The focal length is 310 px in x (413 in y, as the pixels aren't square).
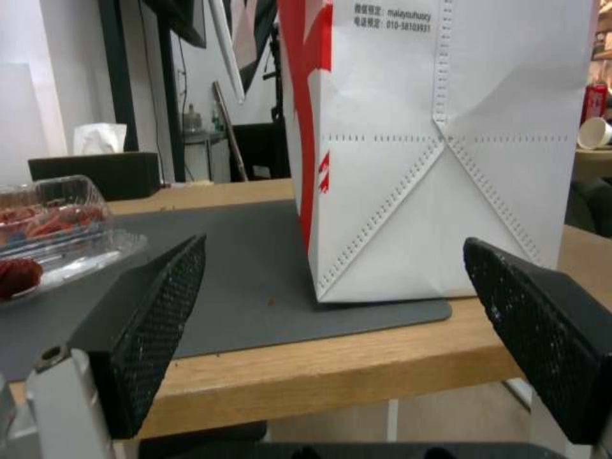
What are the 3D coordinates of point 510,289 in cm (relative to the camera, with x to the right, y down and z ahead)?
(6.2, 1.3, 9.5)

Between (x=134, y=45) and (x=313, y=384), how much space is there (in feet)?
3.716

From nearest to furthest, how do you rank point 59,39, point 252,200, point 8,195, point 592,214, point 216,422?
point 216,422 → point 8,195 → point 252,200 → point 59,39 → point 592,214

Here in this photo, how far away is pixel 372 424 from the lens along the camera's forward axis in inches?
47.38

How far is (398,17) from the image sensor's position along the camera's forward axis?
0.681ft

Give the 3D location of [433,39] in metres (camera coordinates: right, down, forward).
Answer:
(0.087, -0.100, 0.211)

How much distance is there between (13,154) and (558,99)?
1.006 meters

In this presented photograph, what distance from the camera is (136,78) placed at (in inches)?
40.30

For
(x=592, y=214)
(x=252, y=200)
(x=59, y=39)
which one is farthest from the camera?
(x=592, y=214)

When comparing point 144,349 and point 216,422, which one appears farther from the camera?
point 216,422

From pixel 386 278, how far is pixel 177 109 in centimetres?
139.3

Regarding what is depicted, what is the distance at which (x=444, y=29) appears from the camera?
0.691 feet

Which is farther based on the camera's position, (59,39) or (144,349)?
(59,39)

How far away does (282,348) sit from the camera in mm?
213

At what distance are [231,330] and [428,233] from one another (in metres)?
0.159

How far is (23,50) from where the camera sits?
71.3cm

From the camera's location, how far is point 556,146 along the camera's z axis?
0.751 ft

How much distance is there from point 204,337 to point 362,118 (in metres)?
0.166

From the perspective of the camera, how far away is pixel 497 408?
4.104 feet

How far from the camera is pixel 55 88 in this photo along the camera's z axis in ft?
2.430

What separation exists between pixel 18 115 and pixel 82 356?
904 mm

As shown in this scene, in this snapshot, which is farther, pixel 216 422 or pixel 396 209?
pixel 396 209

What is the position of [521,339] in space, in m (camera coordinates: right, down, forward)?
(0.063, 0.024, 0.091)
